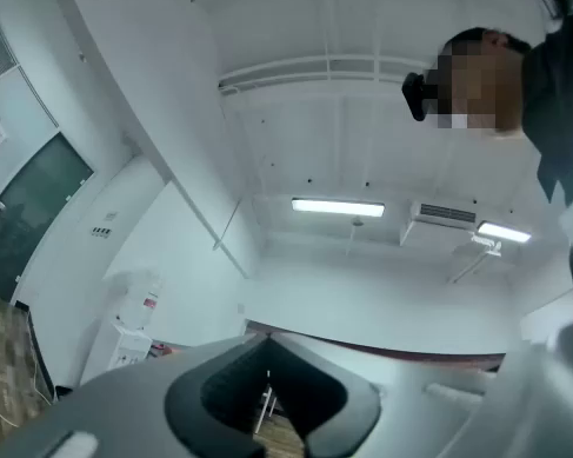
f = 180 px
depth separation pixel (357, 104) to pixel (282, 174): 2.9 ft
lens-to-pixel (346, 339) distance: 7.4 ft
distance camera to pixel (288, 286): 9.5 ft
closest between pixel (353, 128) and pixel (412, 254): Pixel (353, 128)
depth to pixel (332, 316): 8.1 ft
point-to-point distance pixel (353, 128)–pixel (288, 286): 8.0 ft
